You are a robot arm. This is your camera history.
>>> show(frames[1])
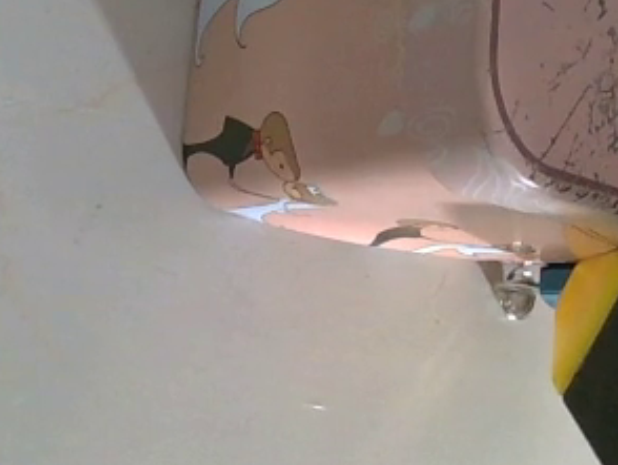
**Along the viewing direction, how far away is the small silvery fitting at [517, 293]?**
24 centimetres.

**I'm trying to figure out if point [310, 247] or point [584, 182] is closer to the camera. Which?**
Point [584, 182].

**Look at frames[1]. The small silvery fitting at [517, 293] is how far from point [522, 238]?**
7 centimetres.

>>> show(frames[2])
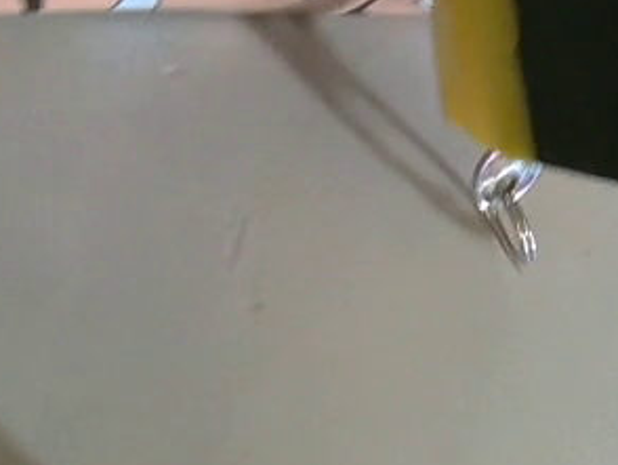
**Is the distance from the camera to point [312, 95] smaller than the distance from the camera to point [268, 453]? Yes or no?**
No.

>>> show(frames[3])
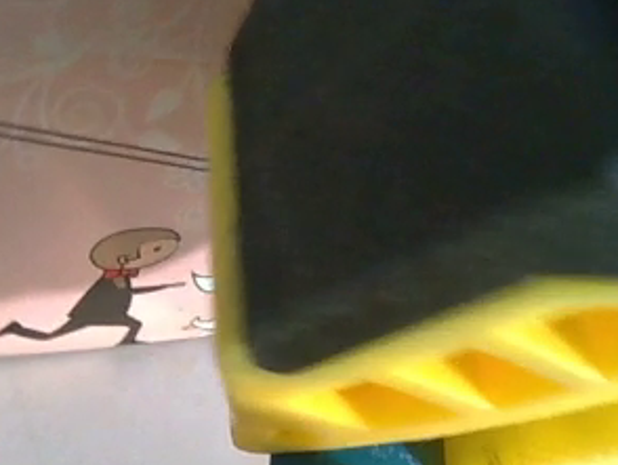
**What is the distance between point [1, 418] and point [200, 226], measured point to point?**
5 centimetres.

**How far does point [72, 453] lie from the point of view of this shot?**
14 centimetres.

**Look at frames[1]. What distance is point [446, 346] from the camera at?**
22 centimetres.

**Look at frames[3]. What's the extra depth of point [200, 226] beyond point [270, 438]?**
5 centimetres.

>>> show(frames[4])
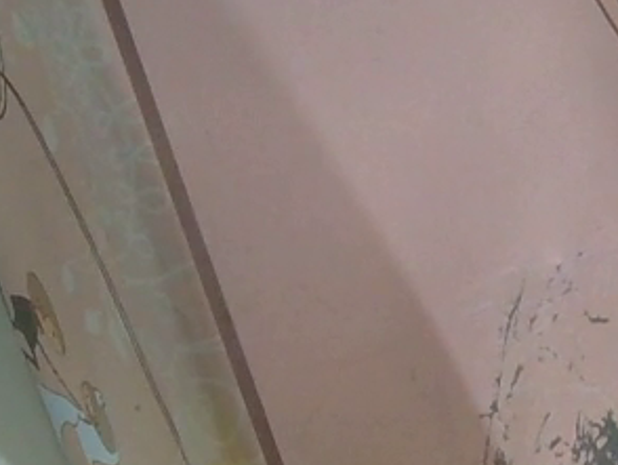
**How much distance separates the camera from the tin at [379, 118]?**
8 centimetres.

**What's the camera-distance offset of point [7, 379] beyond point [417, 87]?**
5 centimetres.

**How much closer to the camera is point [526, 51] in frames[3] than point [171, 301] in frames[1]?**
13 centimetres.

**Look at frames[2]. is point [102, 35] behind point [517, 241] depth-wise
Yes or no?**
No.

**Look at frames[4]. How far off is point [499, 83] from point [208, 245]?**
4 centimetres.

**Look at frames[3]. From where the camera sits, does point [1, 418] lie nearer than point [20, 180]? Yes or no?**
No.

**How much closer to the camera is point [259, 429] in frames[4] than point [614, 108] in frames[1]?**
6 centimetres.

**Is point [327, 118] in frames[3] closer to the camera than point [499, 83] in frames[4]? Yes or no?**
Yes.

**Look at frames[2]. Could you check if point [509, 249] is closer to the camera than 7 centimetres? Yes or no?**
No.

